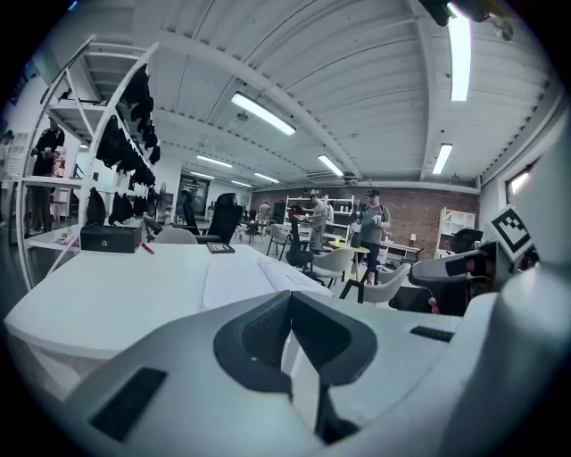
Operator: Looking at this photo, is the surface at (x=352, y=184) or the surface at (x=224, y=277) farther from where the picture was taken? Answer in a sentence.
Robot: Between the surface at (x=352, y=184) and the surface at (x=224, y=277), the more distant from the lens is the surface at (x=352, y=184).
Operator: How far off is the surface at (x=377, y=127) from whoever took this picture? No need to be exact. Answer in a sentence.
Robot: The scene depth at the surface at (x=377, y=127) is 6 feet.
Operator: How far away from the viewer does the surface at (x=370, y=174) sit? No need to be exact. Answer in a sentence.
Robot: The depth of the surface at (x=370, y=174) is 12 feet.
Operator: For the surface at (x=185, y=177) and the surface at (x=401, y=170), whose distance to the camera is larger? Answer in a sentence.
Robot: Of the pair the surface at (x=185, y=177) and the surface at (x=401, y=170), the one farther out is the surface at (x=185, y=177).
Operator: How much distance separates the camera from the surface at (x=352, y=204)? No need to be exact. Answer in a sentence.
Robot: The surface at (x=352, y=204) is at a depth of 13 feet.
